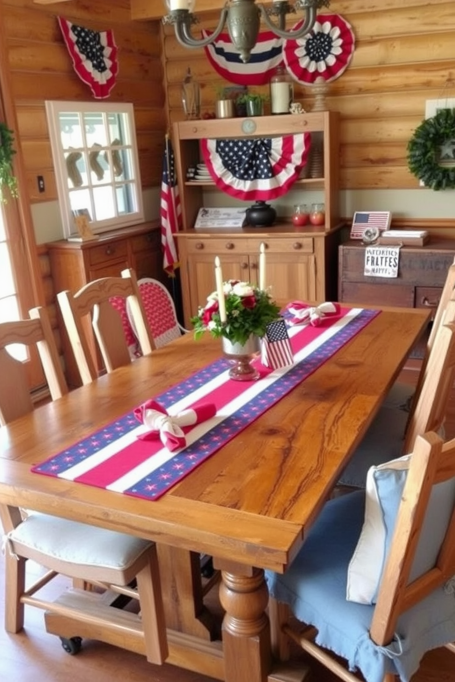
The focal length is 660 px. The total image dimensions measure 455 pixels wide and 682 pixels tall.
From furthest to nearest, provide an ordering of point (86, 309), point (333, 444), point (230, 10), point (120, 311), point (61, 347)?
point (61, 347) > point (120, 311) > point (86, 309) > point (230, 10) > point (333, 444)

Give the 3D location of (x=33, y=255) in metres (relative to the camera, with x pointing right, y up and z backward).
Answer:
(-1.14, 0.50, -3.88)

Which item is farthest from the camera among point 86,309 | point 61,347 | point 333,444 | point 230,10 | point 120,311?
point 61,347

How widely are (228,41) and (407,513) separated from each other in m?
4.16

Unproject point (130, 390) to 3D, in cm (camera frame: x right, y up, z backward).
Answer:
(-32, -16, -217)

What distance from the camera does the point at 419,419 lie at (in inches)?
73.7

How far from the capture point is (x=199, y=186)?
5.02 meters

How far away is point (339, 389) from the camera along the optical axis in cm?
206

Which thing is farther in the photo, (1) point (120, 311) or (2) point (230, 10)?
(1) point (120, 311)

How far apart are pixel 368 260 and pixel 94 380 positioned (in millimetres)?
2409

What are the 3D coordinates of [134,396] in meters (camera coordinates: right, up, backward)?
(-0.30, -0.18, -2.12)

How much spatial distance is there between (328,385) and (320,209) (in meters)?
2.73

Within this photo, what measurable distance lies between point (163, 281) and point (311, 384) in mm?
2984

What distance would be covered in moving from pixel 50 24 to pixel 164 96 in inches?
49.5

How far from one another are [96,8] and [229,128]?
44.5 inches

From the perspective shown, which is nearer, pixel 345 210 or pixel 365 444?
pixel 365 444

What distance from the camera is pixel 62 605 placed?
1974 mm

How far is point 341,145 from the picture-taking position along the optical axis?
4.60 m

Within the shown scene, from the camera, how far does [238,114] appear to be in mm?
4516

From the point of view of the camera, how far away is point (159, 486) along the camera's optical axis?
154cm

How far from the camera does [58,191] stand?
407 cm

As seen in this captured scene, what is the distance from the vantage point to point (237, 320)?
6.73ft

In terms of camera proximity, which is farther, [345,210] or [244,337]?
[345,210]
